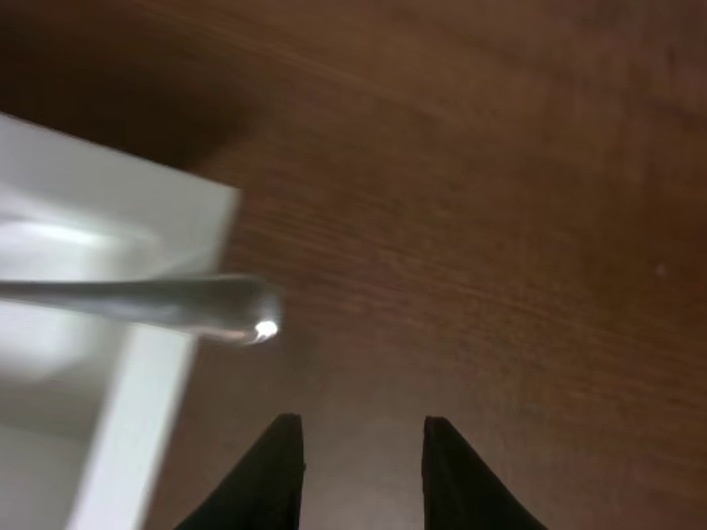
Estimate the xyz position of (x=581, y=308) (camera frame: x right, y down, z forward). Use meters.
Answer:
(0.108, 0.021, 0.225)

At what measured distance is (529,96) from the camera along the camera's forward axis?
0.730ft

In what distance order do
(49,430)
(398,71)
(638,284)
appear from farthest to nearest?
(638,284) > (398,71) > (49,430)

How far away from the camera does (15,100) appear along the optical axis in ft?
0.59

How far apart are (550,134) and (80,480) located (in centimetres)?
24.8

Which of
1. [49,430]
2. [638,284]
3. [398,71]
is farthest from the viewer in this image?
[638,284]

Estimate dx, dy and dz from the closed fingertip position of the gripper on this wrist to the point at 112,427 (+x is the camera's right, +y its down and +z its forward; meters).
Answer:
(-0.075, 0.016, 0.054)

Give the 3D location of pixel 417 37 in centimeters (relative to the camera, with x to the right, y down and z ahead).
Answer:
(2.9, -10.2, 21.3)

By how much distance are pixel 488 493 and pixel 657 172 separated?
0.23m

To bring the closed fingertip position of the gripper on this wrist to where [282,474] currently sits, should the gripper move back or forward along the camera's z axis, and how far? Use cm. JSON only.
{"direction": "back", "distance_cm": 2.0}

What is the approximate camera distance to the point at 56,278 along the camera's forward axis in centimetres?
18.4

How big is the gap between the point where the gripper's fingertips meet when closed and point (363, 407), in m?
0.11

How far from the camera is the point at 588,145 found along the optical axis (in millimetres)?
228

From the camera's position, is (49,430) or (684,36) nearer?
(49,430)

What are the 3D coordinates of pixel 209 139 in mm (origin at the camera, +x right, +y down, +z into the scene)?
(-58, -51, 195)

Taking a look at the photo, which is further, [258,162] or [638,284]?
[638,284]

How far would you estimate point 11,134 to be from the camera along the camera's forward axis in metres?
0.14

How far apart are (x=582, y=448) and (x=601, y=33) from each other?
0.20 m

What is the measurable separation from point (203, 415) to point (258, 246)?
7.2 cm

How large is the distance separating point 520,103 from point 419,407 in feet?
0.48

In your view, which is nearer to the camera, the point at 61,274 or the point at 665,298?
the point at 61,274

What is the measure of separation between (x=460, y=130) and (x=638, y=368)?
145 mm

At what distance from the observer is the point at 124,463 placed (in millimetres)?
150

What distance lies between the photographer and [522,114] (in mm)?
222

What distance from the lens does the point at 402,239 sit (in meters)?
0.21

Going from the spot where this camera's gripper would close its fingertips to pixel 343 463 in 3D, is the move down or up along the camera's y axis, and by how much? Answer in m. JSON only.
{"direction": "down", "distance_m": 0.049}

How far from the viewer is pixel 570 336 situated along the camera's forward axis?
0.22 metres
